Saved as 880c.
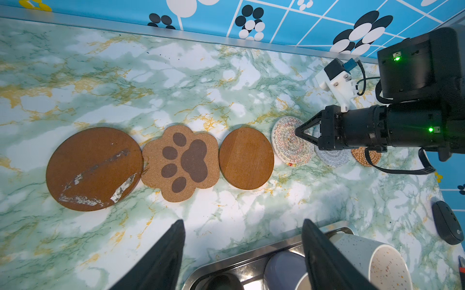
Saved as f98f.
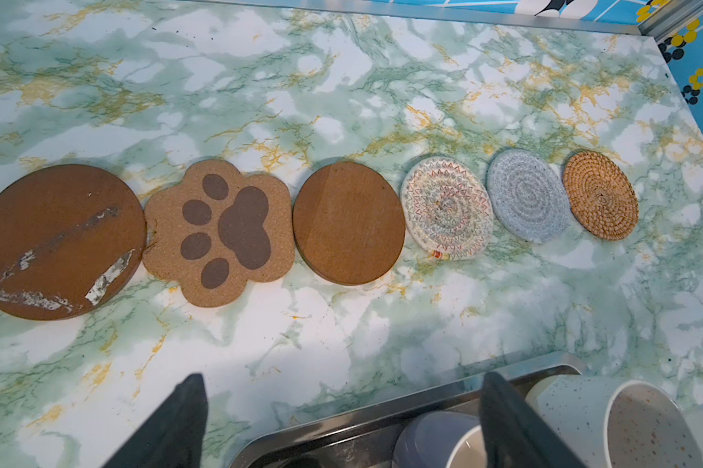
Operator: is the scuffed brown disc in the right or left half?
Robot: Left.
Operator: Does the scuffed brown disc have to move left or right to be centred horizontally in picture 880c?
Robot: Right.
